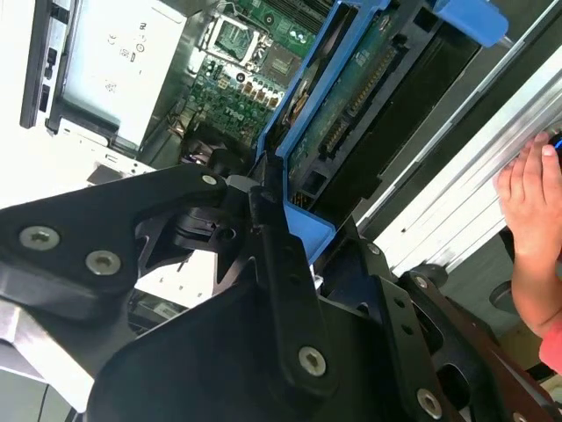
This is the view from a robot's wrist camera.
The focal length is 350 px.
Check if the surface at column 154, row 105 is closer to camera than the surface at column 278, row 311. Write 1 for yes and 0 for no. 0
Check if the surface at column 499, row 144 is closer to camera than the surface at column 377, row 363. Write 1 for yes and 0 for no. 0
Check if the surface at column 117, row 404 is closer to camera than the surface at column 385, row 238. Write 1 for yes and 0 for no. 1
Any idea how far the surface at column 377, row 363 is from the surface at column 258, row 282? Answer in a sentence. The real-world distance between the surface at column 377, row 363 and the surface at column 258, row 282 is approximately 3.4 centimetres.
